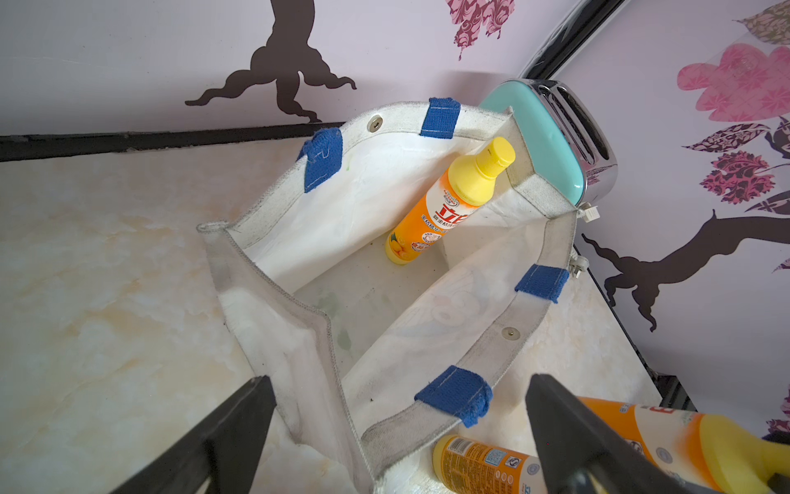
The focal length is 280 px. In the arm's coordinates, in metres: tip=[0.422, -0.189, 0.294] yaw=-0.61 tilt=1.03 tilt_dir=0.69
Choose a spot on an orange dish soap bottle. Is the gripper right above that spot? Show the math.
Orange dish soap bottle: pixel (462, 189)
Spot straight below the gripper: (300, 398)
Offset right in the image ~ 0.111 m
Offset up in the image ~ 0.175 m
Image right, in the arm's axes = (cos(yaw), sin(yaw)) = (cos(-0.61), sin(-0.61)) = (0.820, -0.573)
Image up, in the arm's axes = (-sin(yaw), cos(yaw)) = (0.573, 0.820)
Move = offset right * image right + offset up * image up = 0.111 * (0.820, -0.573) + 0.175 * (0.573, 0.820) = (0.191, 0.080) m
Goal = tip + move = (0.422, -0.189) + (0.191, 0.080) = (0.613, -0.109) m
Length of the move = sqrt(0.191**2 + 0.080**2) = 0.207 m
Lined up (within 0.02 m)? 0.207 >= 0.02, so no
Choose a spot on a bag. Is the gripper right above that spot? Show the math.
Bag: pixel (363, 333)
Spot straight below the gripper: (300, 398)
Offset right in the image ~ 0.073 m
Offset up in the image ~ 0.073 m
Image right, in the arm's axes = (cos(yaw), sin(yaw)) = (cos(-0.61), sin(-0.61)) = (0.820, -0.573)
Image up, in the arm's axes = (-sin(yaw), cos(yaw)) = (0.573, 0.820)
Move = offset right * image right + offset up * image up = 0.073 * (0.820, -0.573) + 0.073 * (0.573, 0.820) = (0.102, 0.018) m
Goal = tip + move = (0.422, -0.189) + (0.102, 0.018) = (0.524, -0.171) m
Length of the move = sqrt(0.102**2 + 0.018**2) = 0.104 m
Lined up (within 0.02 m)? 0.104 >= 0.02, so no
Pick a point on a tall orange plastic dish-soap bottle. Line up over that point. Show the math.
Tall orange plastic dish-soap bottle: pixel (698, 446)
Spot straight below the gripper: (300, 398)
Offset right in the image ~ 0.305 m
Offset up in the image ~ -0.037 m
Image right, in the arm's axes = (cos(yaw), sin(yaw)) = (cos(-0.61), sin(-0.61)) = (0.820, -0.573)
Image up, in the arm's axes = (-sin(yaw), cos(yaw)) = (0.573, 0.820)
Move = offset right * image right + offset up * image up = 0.305 * (0.820, -0.573) + (-0.037) * (0.573, 0.820) = (0.229, -0.205) m
Goal = tip + move = (0.422, -0.189) + (0.229, -0.205) = (0.651, -0.394) m
Length of the move = sqrt(0.229**2 + (-0.205)**2) = 0.307 m
Lined up before the move (within 0.02 m)? 0.307 >= 0.02, so no
